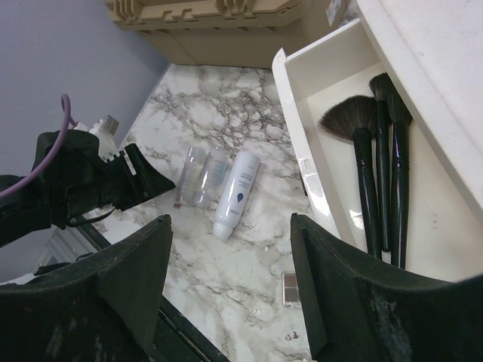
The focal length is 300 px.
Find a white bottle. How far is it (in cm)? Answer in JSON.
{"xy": [237, 188], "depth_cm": 50.1}
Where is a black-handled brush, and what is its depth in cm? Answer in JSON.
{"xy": [349, 120], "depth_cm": 30.0}
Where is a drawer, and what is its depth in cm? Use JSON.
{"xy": [333, 69], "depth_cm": 31.5}
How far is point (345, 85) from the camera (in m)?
0.33
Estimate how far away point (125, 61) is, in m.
0.74
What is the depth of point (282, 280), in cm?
45.1
